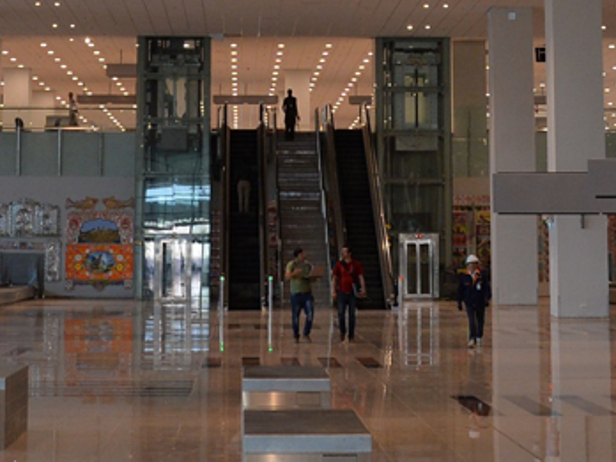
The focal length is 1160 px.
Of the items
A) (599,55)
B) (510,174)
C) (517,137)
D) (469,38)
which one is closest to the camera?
(510,174)

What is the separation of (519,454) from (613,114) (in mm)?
30866

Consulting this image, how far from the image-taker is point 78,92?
2121 inches

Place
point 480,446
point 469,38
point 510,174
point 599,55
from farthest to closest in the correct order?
point 469,38
point 599,55
point 510,174
point 480,446

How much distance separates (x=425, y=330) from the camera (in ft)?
73.8

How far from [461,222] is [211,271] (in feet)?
29.7

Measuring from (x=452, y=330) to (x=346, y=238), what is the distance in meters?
10.6

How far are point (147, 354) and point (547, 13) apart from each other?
46.5 feet

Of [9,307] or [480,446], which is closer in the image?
[480,446]

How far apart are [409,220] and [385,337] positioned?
15753 millimetres

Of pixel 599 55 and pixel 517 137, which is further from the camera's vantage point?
pixel 517 137

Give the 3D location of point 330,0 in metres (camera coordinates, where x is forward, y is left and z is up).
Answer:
(31.62, -0.61, 6.32)

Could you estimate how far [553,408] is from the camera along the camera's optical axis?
11.2 metres

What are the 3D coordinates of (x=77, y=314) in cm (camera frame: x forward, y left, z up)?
(2809, 562, -202)

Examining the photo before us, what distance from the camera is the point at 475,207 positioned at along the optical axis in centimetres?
3757

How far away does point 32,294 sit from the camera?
36.0 m

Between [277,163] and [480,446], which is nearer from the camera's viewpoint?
[480,446]

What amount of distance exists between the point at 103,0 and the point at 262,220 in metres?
7.81

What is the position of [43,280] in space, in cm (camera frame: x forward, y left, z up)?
(3653, 838, -156)

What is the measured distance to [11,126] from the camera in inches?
1452

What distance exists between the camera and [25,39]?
38675 mm

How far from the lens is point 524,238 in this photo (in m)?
30.8

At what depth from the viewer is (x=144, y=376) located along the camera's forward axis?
14.0m
